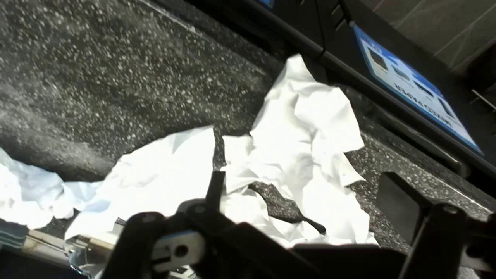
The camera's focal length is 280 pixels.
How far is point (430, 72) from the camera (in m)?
0.770
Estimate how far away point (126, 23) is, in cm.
21.7
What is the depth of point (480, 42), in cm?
100.6
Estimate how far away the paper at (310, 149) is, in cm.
25.5
